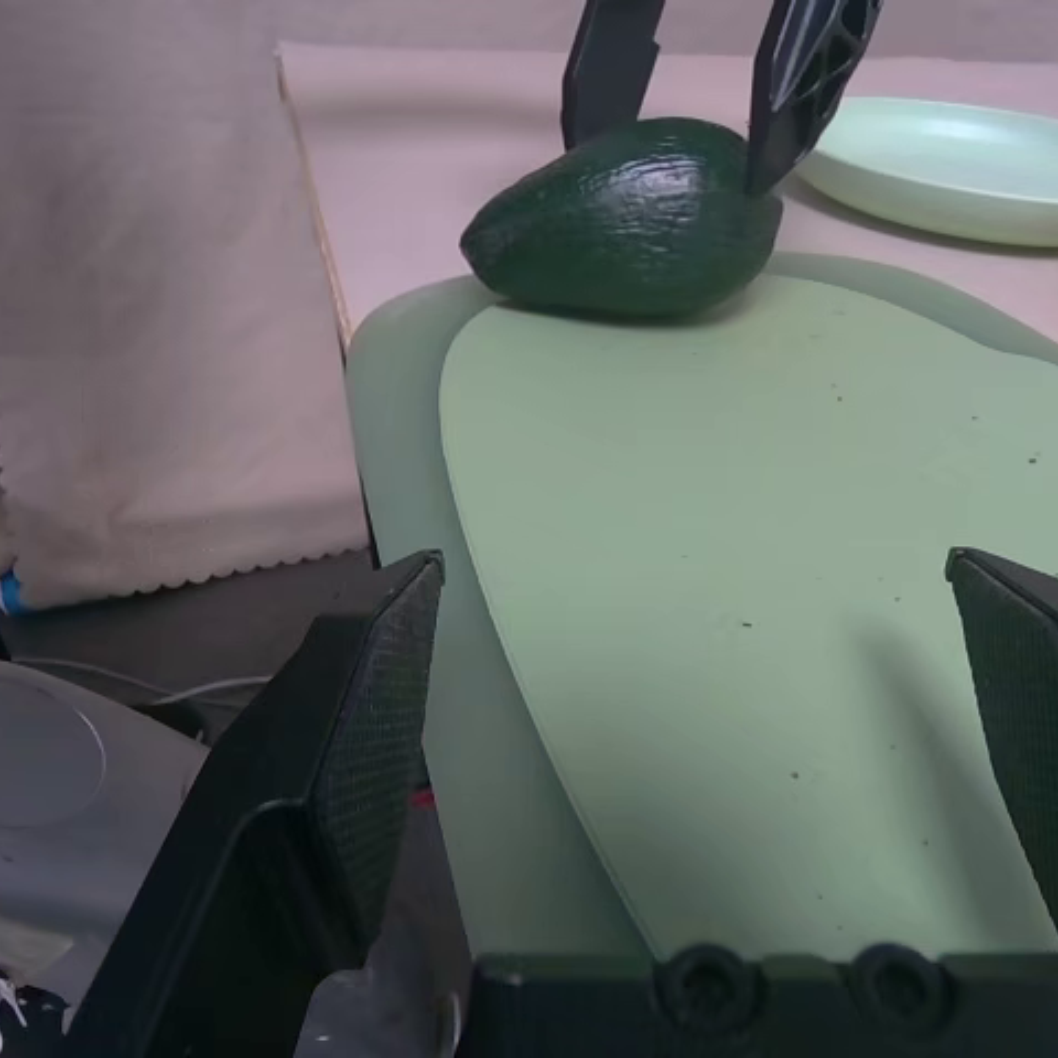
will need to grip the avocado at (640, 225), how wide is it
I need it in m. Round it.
approx. 0.05 metres

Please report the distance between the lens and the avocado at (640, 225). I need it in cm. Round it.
approx. 25 centimetres

